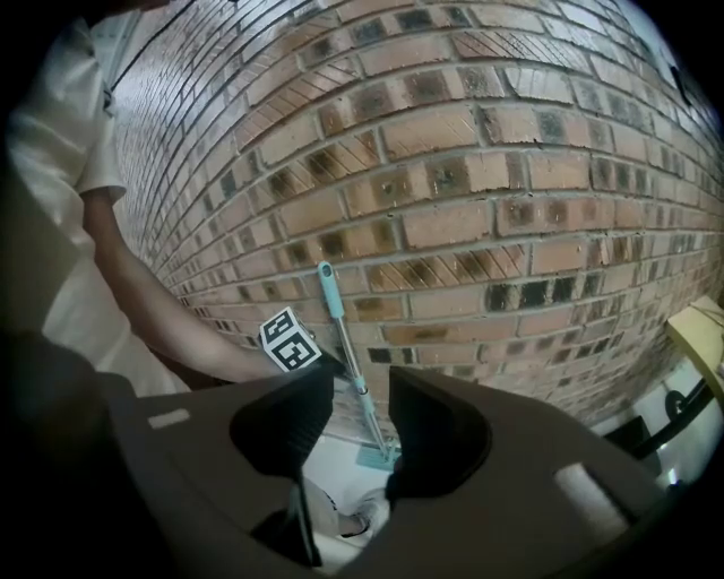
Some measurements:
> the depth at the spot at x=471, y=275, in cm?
22.1
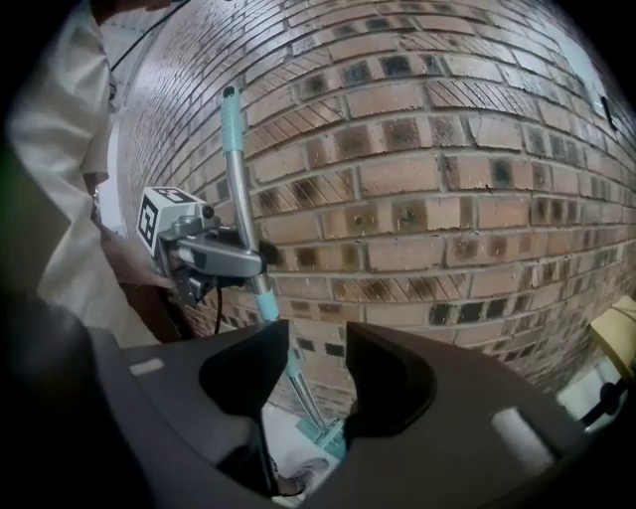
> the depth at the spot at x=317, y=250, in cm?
26.6
